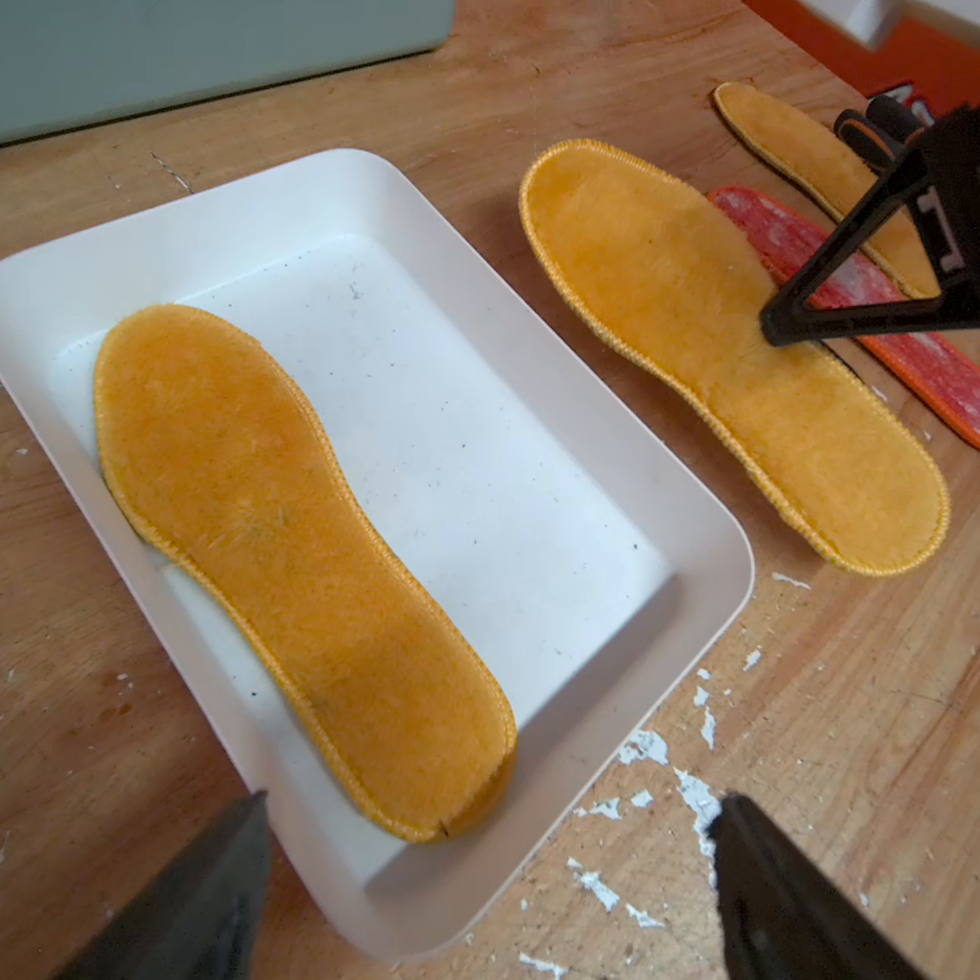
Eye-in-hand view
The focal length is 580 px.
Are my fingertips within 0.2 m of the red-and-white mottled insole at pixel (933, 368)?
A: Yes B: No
B
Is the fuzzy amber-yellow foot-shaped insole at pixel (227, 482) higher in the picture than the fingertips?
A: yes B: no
A
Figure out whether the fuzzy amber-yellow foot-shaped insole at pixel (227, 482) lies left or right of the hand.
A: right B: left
B
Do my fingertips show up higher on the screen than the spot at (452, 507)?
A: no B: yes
A
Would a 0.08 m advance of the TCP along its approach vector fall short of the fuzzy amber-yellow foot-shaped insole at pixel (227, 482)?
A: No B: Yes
B
